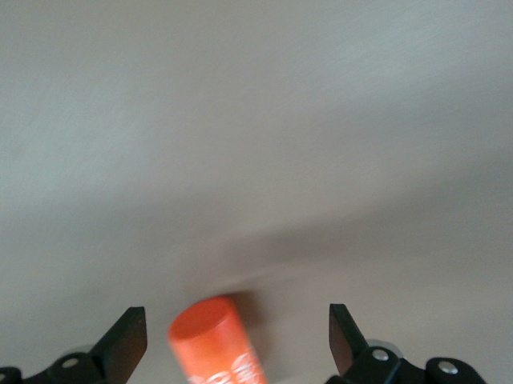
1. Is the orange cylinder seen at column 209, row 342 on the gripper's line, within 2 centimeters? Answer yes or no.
no
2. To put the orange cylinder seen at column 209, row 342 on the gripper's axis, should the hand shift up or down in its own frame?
down
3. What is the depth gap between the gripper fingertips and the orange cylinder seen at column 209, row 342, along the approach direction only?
3.3 centimeters
